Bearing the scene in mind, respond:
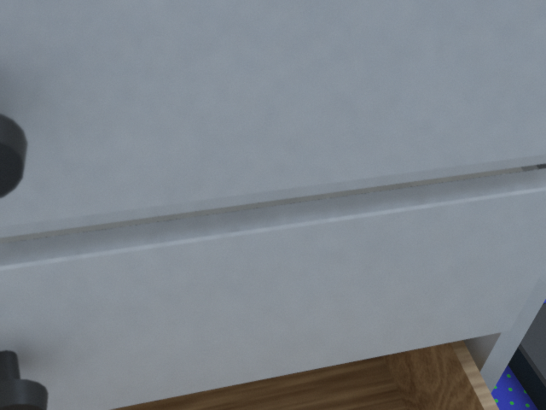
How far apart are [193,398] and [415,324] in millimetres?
183

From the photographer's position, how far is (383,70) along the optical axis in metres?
0.295

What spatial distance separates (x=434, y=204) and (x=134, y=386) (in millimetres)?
149

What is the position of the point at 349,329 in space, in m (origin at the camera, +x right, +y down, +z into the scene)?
(0.034, 0.056, 0.410)

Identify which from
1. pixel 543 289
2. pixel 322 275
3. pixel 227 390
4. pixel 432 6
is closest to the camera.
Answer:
pixel 432 6

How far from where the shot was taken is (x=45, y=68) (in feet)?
0.836

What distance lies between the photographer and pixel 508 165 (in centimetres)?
37.5

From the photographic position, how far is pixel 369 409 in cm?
56.4

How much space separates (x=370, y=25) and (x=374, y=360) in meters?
0.349

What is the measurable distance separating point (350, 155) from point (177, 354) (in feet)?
0.399

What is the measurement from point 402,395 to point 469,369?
0.090 meters

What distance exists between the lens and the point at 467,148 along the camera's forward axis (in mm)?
339

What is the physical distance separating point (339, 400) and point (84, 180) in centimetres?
32.0

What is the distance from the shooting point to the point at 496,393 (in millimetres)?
610

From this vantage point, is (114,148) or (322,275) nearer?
(114,148)

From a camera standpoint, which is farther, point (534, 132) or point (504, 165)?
point (504, 165)

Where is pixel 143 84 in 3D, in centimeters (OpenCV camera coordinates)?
(-3.8, -3.5, 27.0)

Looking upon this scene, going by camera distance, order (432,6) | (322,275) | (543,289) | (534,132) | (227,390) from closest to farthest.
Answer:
(432,6), (534,132), (322,275), (543,289), (227,390)

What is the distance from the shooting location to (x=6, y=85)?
0.837ft

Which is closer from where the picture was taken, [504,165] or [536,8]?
[536,8]

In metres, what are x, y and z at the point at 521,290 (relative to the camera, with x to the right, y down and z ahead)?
(0.118, 0.041, 0.432)

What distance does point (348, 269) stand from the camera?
37.4 cm

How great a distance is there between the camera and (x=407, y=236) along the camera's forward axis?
1.212 ft
